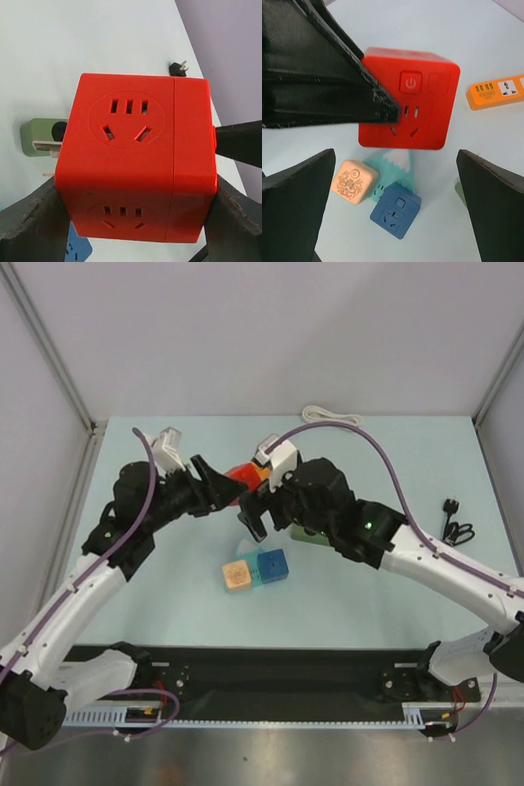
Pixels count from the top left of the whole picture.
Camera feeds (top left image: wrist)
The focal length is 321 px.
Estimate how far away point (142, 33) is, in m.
0.694
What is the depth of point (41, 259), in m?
0.098
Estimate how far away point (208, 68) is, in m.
0.863
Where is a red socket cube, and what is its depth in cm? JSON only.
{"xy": [135, 159], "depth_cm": 11.4}
